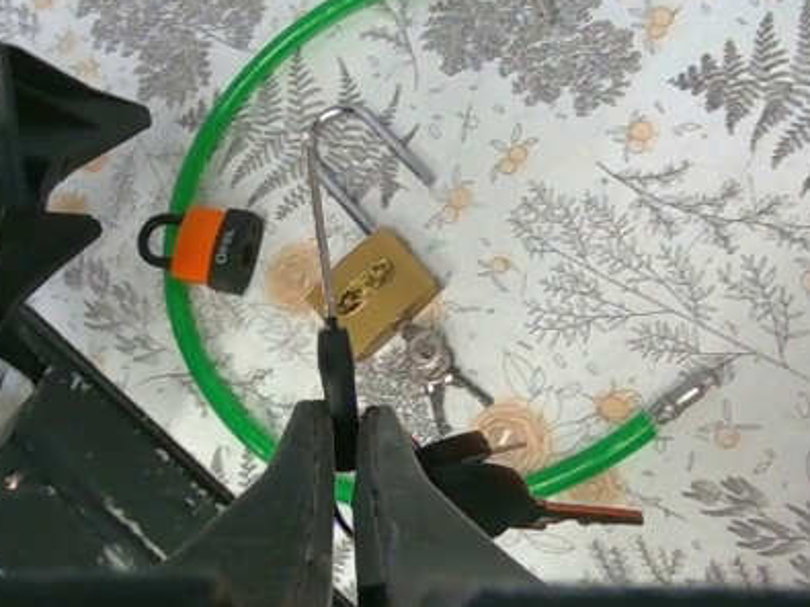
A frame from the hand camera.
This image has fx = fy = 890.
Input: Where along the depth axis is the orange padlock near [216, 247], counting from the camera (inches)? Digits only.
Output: 19.0
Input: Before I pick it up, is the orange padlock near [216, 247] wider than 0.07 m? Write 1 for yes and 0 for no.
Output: 0
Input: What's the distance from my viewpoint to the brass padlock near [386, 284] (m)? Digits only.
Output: 0.449
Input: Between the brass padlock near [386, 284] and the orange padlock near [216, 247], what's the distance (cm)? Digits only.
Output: 10.0
